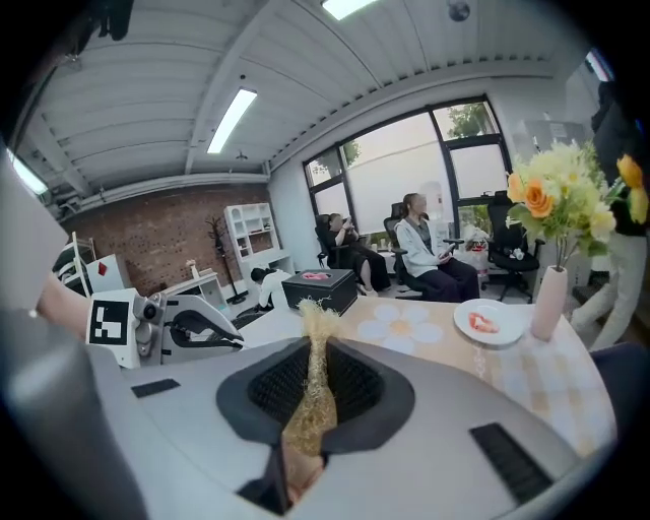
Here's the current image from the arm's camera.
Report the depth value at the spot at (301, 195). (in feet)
10.4 ft.
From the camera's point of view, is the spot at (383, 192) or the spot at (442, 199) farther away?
The spot at (383, 192).
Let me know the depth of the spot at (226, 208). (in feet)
9.0 ft.
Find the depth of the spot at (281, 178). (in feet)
10.9 ft.
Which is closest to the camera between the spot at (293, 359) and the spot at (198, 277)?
The spot at (293, 359).
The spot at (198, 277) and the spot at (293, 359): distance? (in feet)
10.1 ft.
